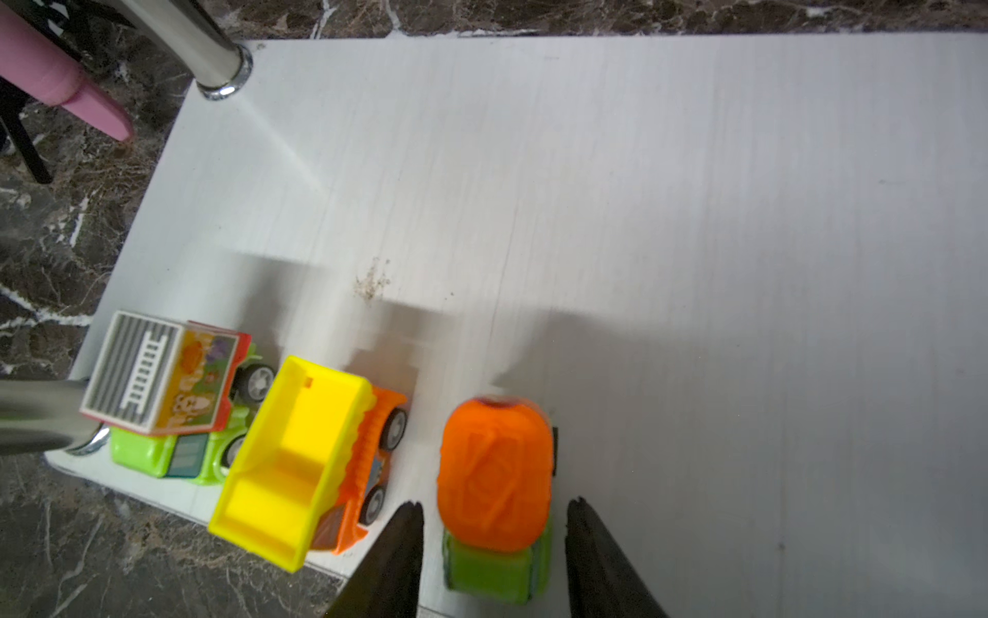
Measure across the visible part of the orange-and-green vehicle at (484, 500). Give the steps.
Physical size ≈ 2.4 cm
Edge pixels: (437, 498), (550, 504)
Size in the image = sqrt((550 - 437)^2 + (504 - 498)^2) = 113 px
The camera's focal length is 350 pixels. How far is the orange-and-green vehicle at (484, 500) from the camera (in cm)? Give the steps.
Depth = focal length * physical size / size in the image = 350 * 2.4 / 113 = 7.4 cm
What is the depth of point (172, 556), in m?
0.193
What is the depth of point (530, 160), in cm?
13.2
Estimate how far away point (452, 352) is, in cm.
12.1
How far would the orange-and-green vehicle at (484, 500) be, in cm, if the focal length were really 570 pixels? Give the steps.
Depth = focal length * physical size / size in the image = 570 * 2.4 / 113 = 12.1 cm
